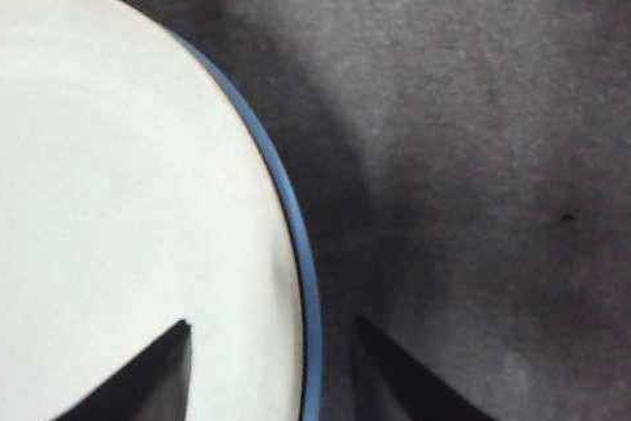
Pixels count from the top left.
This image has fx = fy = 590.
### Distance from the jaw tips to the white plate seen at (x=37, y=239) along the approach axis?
approx. 6.2 cm

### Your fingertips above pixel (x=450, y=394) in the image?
yes

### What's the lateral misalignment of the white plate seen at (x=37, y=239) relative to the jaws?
left by 7.2 cm

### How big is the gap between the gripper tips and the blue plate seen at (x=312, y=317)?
approx. 1.2 cm

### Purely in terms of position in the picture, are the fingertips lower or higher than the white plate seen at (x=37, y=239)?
lower

